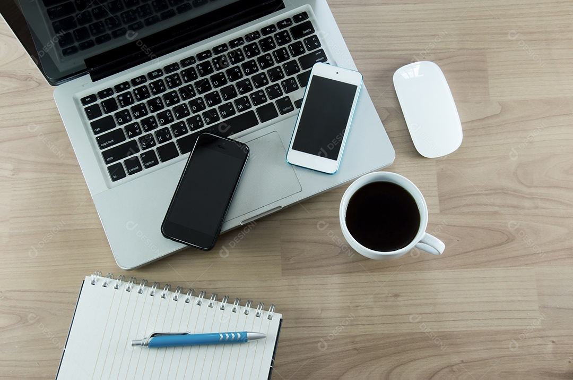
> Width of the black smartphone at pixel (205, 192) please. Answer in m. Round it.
0.06
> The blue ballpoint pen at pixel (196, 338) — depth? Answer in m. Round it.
0.73
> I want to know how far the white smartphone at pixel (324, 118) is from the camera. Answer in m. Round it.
0.77
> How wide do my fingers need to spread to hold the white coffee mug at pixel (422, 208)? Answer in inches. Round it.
3
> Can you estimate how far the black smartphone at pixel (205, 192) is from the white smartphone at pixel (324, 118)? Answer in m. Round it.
0.16
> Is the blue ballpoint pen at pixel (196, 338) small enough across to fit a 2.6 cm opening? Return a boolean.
true
